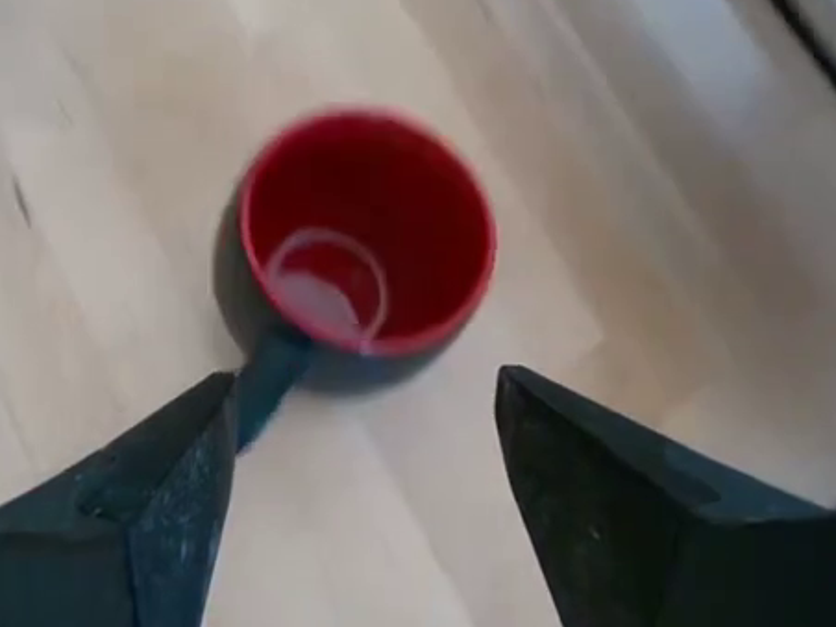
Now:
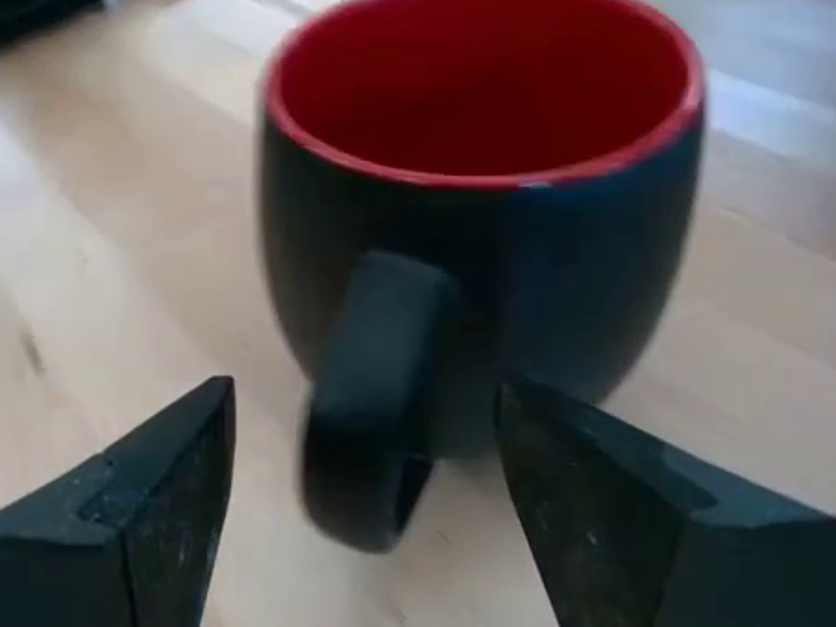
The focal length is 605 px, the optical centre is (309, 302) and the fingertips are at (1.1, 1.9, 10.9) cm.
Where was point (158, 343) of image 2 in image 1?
[121, 223]
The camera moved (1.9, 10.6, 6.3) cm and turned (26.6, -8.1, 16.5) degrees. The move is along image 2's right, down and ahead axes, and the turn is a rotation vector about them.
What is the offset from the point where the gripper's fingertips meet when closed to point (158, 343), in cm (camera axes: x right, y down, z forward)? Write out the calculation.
In image 1: (121, 223)
Lens distortion: small
Corrected for the turn = (121, 223) rotated by (-26.6, 8.1, -16.5) degrees = (229, 554)
Parallax in y = 554 - 343 = 211 px
Pixels from centre = 554 - 302 = 252 px
Depth = (focal length × move down - pixels from centre × move ahead) / parallax = (605 × 10.6 - 252 × 6.3) / 211 = (6413 - 1587.6) / 211 = 4825.4 / 211 = 22.9 cm
Right of the camera = (x - centre x) × depth / focal length = (158 - 309) × 22.9 / 605 = -5.7 cm
Down from the camera = (y - centre y) × depth / focal length = (343 - 302) × 22.9 / 605 = 1.6 cm
Offset = (right, down, depth) - fingertips = (-5.7, 1.6, 22.9) - (1.1, 1.9, 10.9) = (-6.8, -0.3, 12.0) cm
Is that point where the fingertips would close? no
